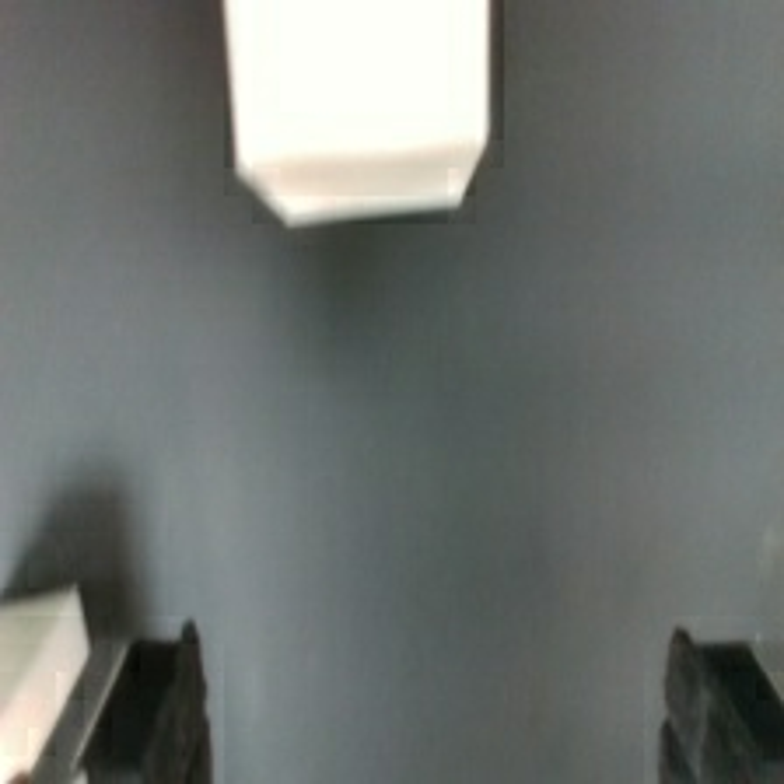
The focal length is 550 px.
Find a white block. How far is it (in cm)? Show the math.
Location: (341, 106)
Opposite edges: (232, 112), (488, 112)
Size in the image = 488 - 232 = 256 px
Actual size ≈ 3.5 cm
Depth = focal length × actual size / size in the image = 550 × 3.5 / 256 = 7.5 cm
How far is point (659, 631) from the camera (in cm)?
13.0
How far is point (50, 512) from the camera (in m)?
0.127
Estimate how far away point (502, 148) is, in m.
0.112
